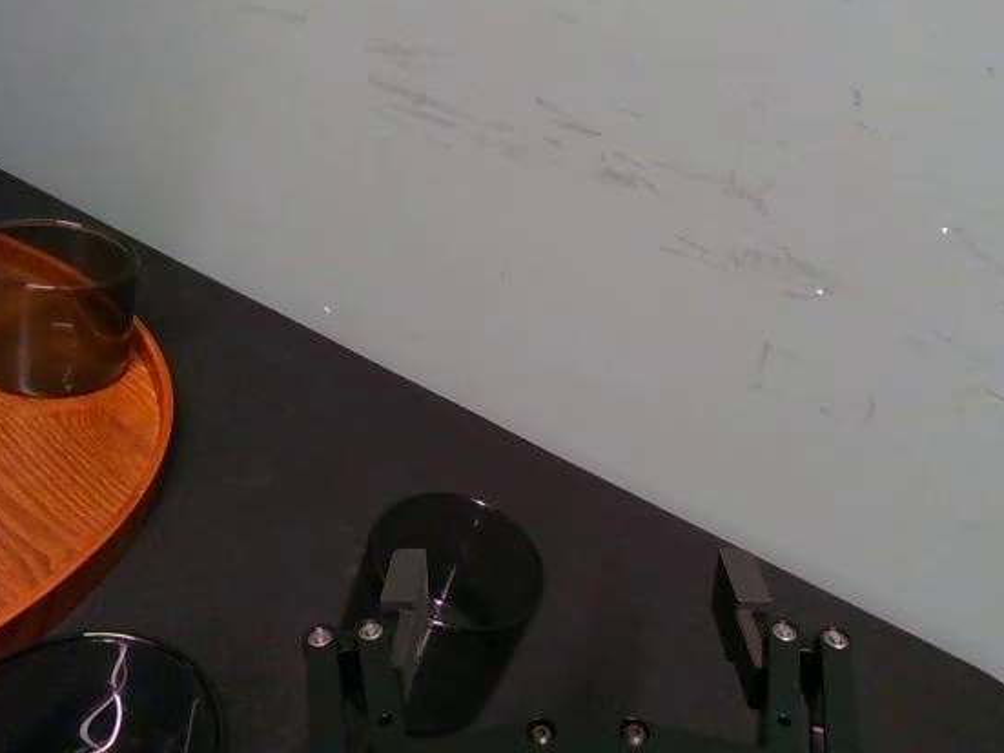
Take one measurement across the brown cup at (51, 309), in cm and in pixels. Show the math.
Physical span ≈ 8.3 cm
Opposite edges: (51, 221), (51, 396)
Apparent span = 396 - 221 = 175 px
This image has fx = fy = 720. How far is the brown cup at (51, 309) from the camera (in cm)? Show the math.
Depth = focal length × physical span / apparent span = 720 × 8.3 / 175 = 34.1 cm
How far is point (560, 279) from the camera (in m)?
0.411
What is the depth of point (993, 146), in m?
0.327
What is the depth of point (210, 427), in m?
0.352
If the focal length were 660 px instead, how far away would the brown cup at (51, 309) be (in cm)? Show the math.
Depth = focal length × physical span / apparent span = 660 × 8.3 / 175 = 31.3 cm
